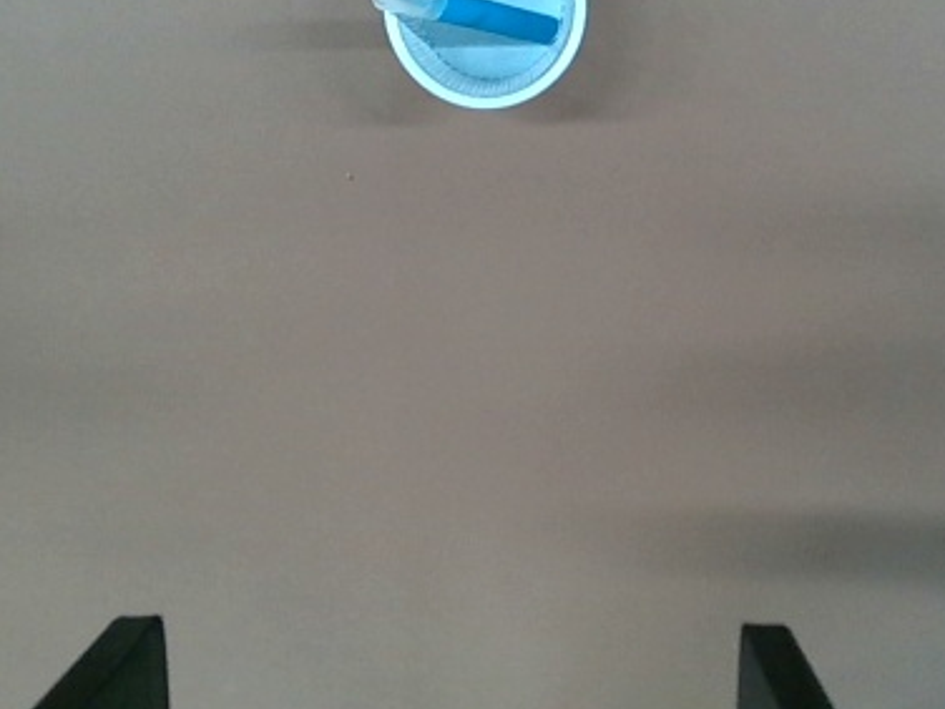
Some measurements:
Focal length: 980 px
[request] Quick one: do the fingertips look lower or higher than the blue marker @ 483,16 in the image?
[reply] Lower.
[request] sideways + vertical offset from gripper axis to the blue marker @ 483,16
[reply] 0.6 cm to the left and 15.6 cm up.
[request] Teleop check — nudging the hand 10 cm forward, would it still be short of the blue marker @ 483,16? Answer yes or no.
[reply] Yes.
